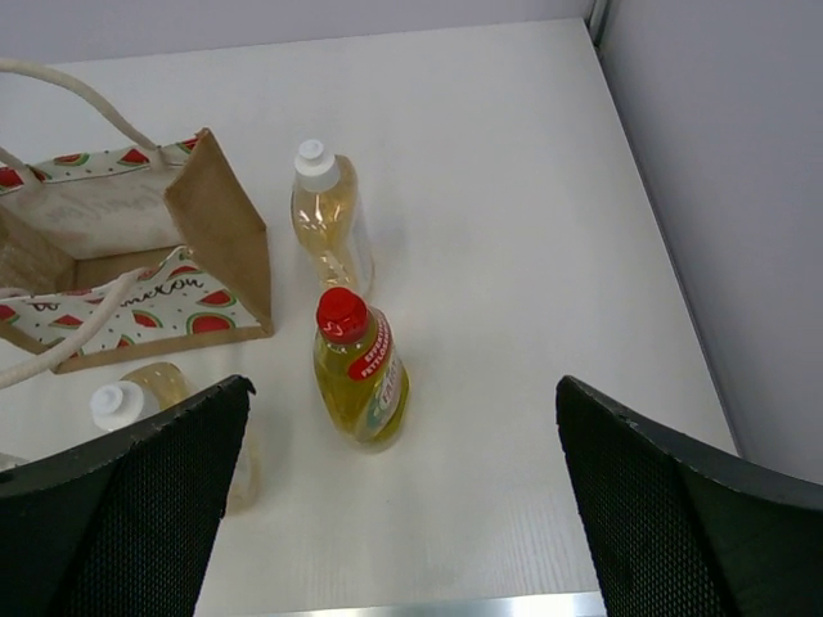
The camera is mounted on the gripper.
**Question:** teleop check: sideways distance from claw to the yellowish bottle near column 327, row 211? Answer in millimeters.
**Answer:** left 59 mm

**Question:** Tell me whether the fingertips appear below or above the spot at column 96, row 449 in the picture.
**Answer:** above

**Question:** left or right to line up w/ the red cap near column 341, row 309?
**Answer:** left

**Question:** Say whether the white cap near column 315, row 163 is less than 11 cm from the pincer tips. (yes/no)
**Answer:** no

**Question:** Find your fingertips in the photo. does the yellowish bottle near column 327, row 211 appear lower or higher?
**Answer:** higher

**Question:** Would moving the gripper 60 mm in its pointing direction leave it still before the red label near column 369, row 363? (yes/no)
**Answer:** yes

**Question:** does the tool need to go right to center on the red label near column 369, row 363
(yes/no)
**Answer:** no

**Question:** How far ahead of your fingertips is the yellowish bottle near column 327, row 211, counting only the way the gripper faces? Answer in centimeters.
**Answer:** 22.3 cm

